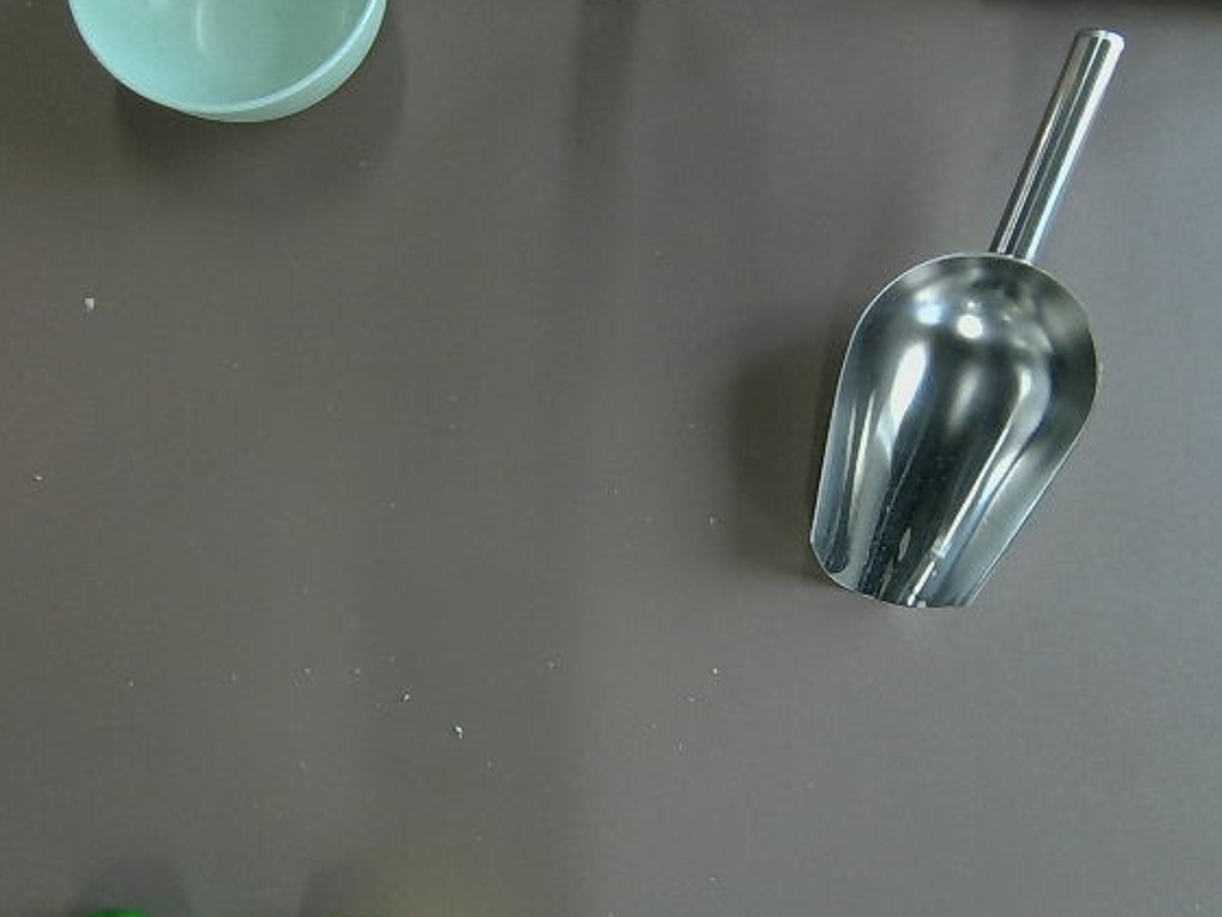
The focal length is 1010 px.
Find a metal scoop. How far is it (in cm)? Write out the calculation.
Pixel: (952, 436)
Edges: (911, 268), (1096, 379)
Apparent span = √((1096 - 911)² + (379 - 268)²) = 216 px
Physical span ≈ 8.3 cm
Distance = focal length · physical span / apparent span = 1010 · 8.3 / 216 = 38.8 cm
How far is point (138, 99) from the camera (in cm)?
46.6
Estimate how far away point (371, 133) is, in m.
0.459
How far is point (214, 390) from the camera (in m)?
0.453
